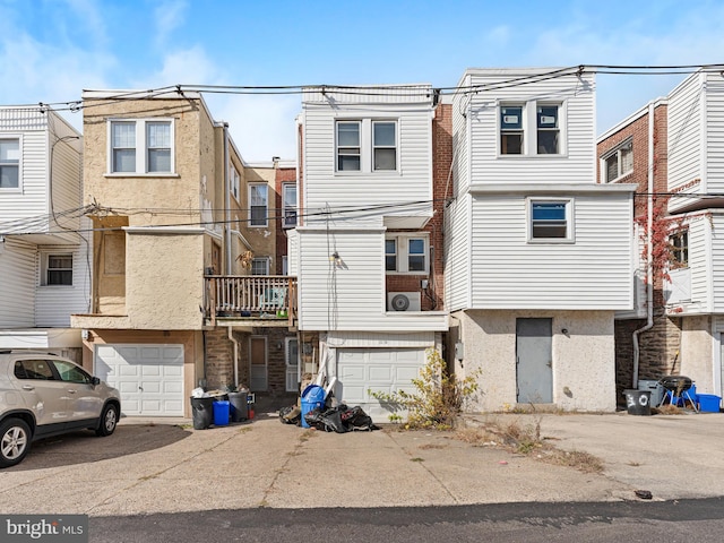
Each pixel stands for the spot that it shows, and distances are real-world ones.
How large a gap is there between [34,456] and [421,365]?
857cm

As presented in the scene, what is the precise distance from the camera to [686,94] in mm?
14516

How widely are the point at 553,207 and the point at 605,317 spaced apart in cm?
314

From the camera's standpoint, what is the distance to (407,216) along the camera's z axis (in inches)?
532

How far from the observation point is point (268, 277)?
44.7 ft

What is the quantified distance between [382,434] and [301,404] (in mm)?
2228

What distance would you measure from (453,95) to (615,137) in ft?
23.1

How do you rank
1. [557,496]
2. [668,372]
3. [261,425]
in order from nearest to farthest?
[557,496]
[261,425]
[668,372]

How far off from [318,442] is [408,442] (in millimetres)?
1845

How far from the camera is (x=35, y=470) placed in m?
7.95

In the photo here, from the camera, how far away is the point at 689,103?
47.1 feet

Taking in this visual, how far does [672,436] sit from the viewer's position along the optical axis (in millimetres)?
9836

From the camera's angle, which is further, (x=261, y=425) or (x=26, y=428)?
(x=261, y=425)

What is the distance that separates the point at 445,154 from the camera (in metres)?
15.1

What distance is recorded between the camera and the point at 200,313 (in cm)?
1341

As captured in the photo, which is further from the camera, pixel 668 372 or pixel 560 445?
pixel 668 372

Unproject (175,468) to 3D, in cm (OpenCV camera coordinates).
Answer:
(-293, 310, 791)

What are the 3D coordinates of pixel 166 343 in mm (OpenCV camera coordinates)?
(-5398, 1987, 13922)

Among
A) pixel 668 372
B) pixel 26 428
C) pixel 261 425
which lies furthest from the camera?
pixel 668 372

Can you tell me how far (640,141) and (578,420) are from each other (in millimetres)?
9761

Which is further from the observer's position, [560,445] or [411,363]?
[411,363]

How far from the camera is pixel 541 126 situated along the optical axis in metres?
13.1

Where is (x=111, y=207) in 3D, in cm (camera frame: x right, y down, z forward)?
(-698, -178, 1402)
